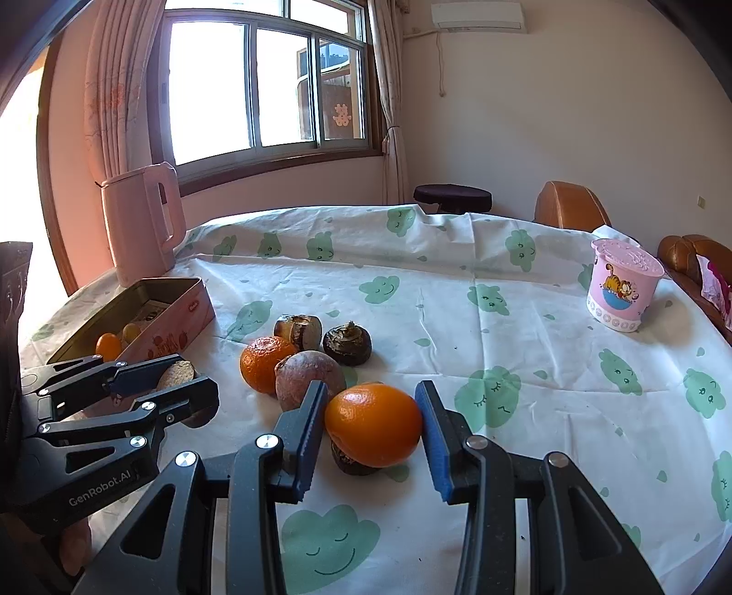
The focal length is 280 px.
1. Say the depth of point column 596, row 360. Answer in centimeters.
Approximately 20.0 centimeters
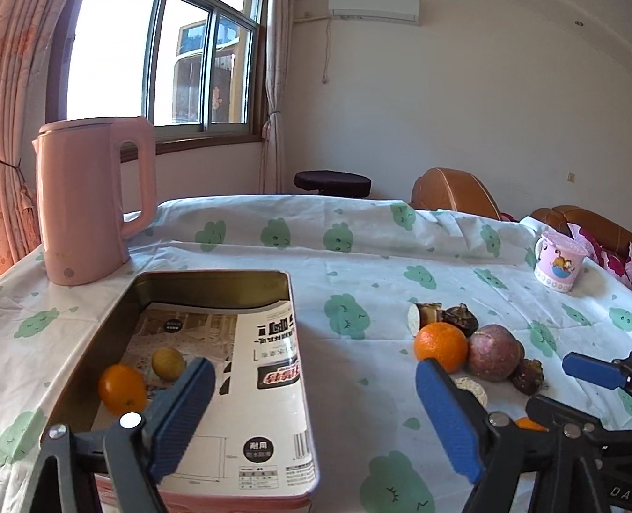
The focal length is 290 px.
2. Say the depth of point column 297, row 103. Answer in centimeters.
Approximately 233.5 centimeters
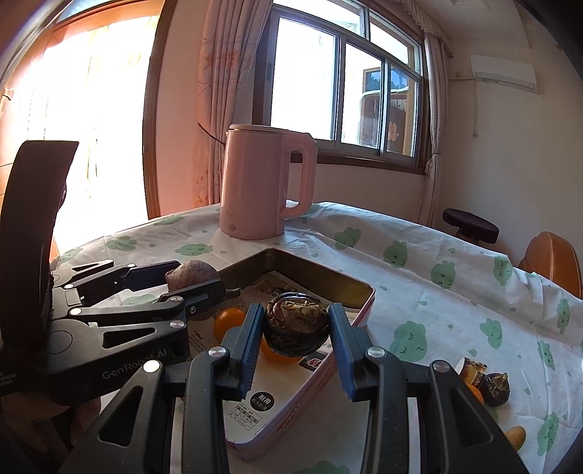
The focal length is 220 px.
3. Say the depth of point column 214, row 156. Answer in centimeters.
Approximately 87.1 centimeters
